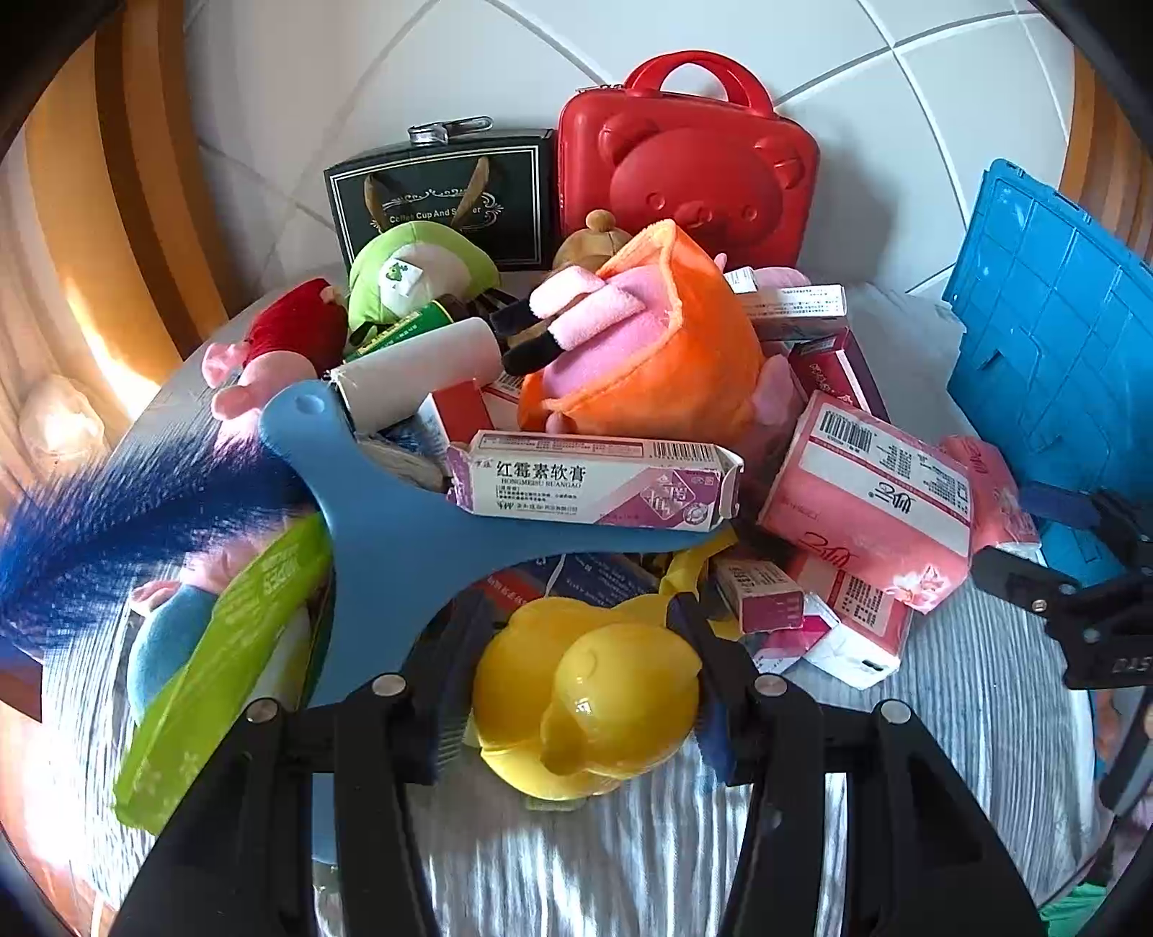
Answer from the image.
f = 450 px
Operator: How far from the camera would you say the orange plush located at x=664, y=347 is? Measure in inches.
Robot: 6.4 in
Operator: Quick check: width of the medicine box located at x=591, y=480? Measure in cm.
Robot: 3.3 cm
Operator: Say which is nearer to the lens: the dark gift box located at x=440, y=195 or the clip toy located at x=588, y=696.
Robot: the clip toy
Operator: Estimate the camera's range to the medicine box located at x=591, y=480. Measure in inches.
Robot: 6.6 in
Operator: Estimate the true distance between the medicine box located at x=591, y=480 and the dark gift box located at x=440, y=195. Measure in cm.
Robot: 43.4 cm
